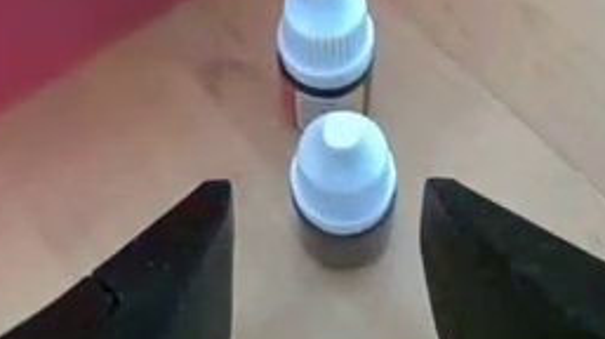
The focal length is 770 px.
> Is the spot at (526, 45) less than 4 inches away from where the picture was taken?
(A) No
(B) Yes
A
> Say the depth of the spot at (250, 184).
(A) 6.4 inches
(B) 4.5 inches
A
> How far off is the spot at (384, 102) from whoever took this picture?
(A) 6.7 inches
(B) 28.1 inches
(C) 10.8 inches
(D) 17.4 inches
A
